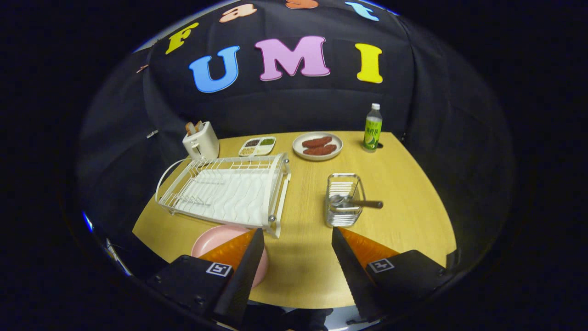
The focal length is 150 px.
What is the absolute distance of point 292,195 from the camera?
1.337ft

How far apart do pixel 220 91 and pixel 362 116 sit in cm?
80.5

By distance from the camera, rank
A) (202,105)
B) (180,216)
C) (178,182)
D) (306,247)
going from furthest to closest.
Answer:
(202,105) → (178,182) → (180,216) → (306,247)

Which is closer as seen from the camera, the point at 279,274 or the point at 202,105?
the point at 279,274

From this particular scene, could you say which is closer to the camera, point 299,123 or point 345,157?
point 345,157

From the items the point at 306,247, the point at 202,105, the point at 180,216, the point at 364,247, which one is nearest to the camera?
the point at 364,247

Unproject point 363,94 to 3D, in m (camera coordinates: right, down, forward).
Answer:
(0.351, -0.467, 0.647)

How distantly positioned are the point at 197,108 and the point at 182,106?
0.138 m

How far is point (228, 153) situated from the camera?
64.9 centimetres

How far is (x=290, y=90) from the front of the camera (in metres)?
0.655

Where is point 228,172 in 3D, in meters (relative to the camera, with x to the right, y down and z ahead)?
(-0.252, 0.005, 0.510)

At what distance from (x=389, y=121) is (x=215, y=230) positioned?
40.24 inches

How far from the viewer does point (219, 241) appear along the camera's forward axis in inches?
10.89

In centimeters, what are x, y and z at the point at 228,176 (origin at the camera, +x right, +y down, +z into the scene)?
(-24.2, 1.9, 49.5)

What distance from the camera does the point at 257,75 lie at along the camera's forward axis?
0.590 m

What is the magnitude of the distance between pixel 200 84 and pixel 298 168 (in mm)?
797

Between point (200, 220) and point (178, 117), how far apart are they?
857 millimetres

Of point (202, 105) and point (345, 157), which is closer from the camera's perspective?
point (345, 157)

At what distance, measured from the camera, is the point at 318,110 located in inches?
28.47

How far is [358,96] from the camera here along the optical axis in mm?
658

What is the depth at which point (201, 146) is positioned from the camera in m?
0.535

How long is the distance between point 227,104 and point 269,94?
249 millimetres

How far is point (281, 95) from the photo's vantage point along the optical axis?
0.673m
